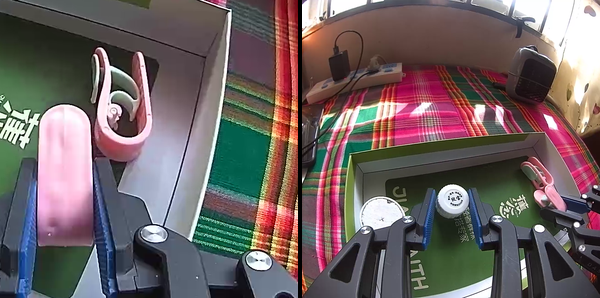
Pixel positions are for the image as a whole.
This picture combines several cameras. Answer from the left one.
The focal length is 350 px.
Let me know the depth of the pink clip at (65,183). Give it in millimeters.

Around 107 mm

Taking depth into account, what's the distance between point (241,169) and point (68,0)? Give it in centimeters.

Around 11.8 cm

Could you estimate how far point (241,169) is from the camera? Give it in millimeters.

Around 157 mm

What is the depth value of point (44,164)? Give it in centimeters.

Around 10.9 cm

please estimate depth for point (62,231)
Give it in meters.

Around 0.105 m

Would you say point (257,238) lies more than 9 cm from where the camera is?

Yes

